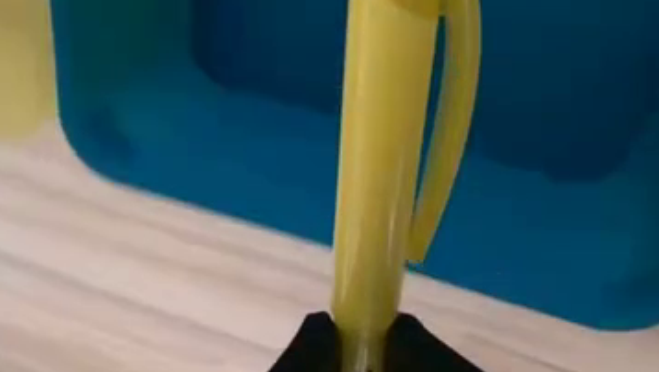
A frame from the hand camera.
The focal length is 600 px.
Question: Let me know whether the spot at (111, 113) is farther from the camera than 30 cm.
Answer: no

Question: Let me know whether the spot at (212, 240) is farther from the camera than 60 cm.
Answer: no

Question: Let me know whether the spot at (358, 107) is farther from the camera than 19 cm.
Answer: no

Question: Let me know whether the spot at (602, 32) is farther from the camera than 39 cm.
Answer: no

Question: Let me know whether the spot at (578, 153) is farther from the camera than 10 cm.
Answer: yes

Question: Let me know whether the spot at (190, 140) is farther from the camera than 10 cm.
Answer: yes

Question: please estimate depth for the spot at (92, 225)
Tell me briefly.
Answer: Maybe 29.0 cm.

